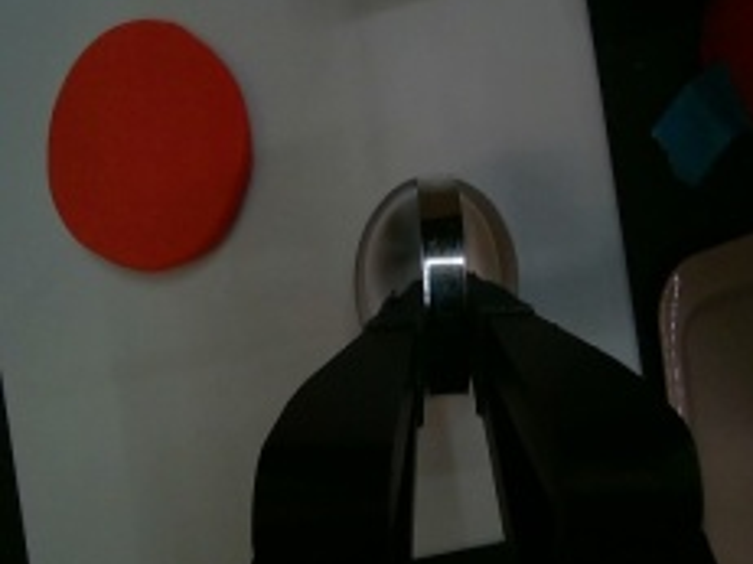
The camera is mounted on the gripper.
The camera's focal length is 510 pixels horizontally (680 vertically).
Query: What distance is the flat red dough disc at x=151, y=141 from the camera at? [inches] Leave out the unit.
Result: 8
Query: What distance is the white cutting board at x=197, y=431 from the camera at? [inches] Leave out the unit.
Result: 8
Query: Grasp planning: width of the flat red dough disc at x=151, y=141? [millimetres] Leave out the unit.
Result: 87
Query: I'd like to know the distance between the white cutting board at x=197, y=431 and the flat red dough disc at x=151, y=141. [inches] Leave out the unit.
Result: 4
